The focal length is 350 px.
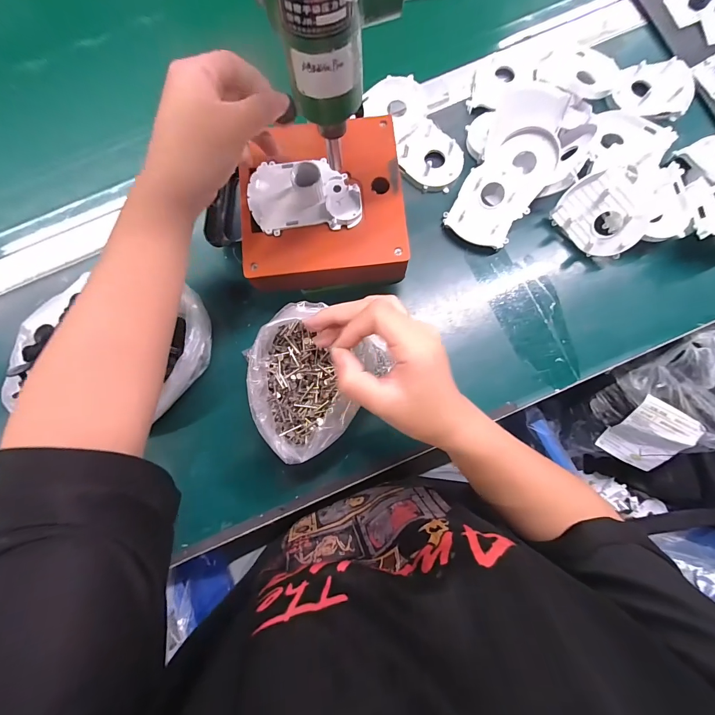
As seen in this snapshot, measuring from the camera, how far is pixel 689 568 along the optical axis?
463mm

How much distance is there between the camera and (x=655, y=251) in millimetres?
374

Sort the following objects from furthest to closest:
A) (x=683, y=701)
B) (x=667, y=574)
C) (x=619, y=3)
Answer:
1. (x=619, y=3)
2. (x=667, y=574)
3. (x=683, y=701)

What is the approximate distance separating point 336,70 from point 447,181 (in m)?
0.231

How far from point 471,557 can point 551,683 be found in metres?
0.067

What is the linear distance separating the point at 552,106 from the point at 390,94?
16.9cm

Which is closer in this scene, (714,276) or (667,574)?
(667,574)

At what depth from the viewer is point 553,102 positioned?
336mm

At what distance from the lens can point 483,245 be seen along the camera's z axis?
378 mm

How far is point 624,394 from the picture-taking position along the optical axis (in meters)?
0.460

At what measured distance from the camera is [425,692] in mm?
175

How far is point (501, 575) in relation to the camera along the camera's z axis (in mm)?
210

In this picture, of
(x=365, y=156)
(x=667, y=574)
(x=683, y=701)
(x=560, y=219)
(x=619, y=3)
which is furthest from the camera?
(x=619, y=3)

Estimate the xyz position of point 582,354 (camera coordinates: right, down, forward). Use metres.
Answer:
(0.233, -0.003, 0.361)

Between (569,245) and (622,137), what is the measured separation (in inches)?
4.83

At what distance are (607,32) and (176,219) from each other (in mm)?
529

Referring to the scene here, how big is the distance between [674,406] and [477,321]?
28.0cm

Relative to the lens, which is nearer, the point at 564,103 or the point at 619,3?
the point at 564,103

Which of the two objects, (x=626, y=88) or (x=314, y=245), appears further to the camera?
(x=626, y=88)

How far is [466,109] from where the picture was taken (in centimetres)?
40.6

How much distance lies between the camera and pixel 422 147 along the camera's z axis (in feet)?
1.283

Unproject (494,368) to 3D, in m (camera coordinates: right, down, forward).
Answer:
(0.144, 0.012, 0.365)

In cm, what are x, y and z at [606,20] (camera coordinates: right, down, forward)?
(29.5, -39.9, 41.3)
